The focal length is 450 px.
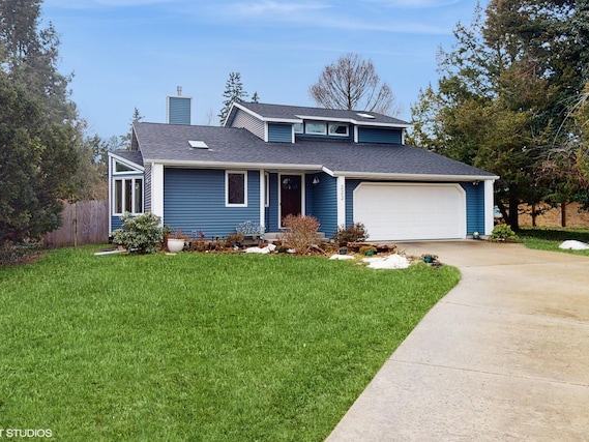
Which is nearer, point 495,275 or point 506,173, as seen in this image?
point 495,275

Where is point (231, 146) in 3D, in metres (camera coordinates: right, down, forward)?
(-2.10, -2.49, 15.09)

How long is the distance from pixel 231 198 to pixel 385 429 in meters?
11.3

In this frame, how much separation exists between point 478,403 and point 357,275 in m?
4.83

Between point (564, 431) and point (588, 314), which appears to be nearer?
point (564, 431)

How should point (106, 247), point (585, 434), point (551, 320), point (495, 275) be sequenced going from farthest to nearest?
point (106, 247), point (495, 275), point (551, 320), point (585, 434)

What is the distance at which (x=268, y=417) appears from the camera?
3.23 metres

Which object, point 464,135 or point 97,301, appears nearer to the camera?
point 97,301

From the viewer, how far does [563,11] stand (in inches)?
767

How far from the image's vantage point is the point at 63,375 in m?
4.02

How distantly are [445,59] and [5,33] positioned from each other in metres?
26.2

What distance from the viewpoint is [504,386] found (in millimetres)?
3627

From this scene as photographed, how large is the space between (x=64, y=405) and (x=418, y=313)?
4.11 metres

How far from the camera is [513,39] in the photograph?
2039 centimetres

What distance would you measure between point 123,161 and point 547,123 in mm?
17142

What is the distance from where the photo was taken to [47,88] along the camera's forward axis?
95.6 feet

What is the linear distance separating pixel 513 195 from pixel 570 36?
6940 millimetres

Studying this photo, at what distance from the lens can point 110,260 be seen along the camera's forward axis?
10167 millimetres

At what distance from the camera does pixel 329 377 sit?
3.90 metres

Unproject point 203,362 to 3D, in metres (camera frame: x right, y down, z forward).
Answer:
(-0.85, 1.33, 4.24)

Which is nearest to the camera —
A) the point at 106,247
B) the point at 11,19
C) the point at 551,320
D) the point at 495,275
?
the point at 551,320

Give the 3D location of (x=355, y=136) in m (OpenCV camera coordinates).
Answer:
(2.52, -3.50, 18.59)

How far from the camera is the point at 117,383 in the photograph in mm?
3833
